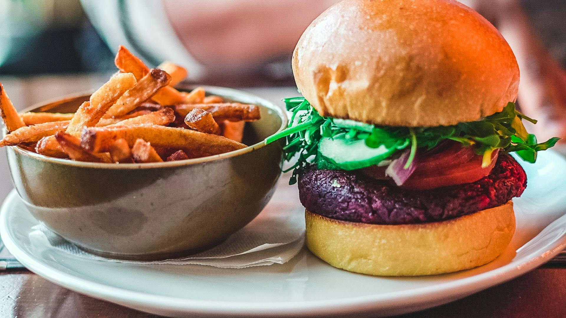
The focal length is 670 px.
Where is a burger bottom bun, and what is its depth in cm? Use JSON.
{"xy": [412, 243], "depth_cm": 30.7}
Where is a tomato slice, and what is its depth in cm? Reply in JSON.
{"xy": [442, 168], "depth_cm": 31.1}
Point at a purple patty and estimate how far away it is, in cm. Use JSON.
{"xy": [406, 202], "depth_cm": 30.7}
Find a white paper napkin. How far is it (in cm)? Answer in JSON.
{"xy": [238, 247], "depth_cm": 34.6}
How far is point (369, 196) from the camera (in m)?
0.31
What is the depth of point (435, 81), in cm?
29.7
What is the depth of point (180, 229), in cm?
31.6
